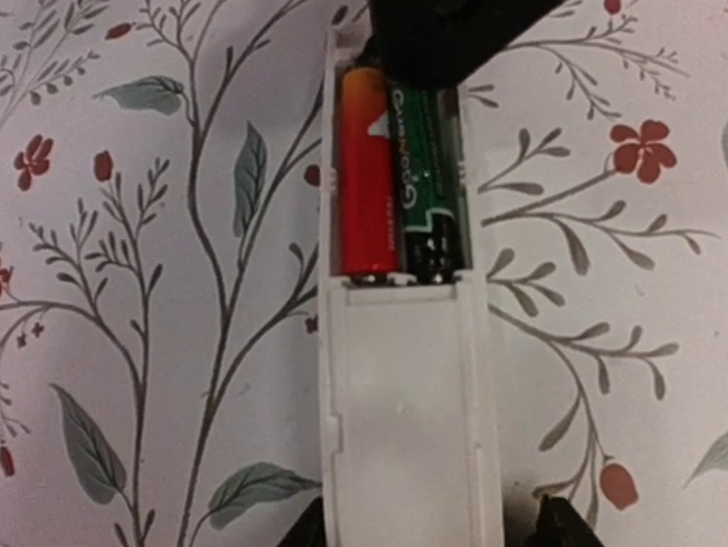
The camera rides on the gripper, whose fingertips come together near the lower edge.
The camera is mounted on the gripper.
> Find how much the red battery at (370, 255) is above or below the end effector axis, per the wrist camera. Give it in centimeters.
up 4.8
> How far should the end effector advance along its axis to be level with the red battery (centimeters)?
1.8
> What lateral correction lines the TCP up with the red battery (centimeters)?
left 1.2
